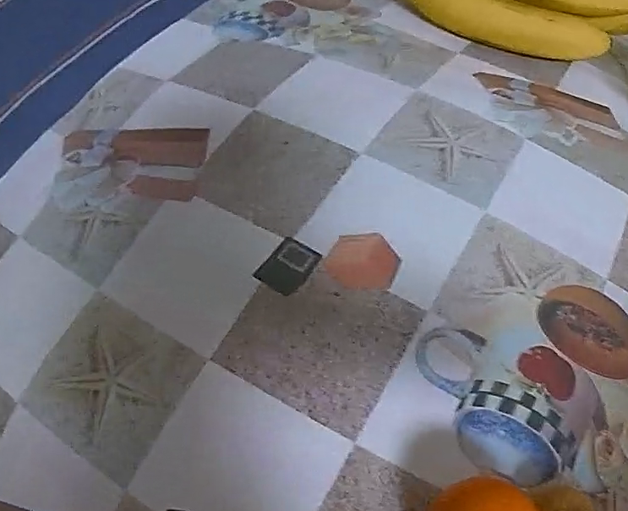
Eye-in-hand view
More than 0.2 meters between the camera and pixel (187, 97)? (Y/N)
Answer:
Y
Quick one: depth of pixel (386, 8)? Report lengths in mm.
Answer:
337 millimeters
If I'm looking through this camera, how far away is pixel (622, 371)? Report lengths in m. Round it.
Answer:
0.19 meters
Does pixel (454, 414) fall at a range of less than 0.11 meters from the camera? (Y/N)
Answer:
N
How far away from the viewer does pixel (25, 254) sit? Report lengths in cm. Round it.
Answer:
23 centimeters
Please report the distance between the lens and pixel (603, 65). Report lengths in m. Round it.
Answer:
0.32 meters
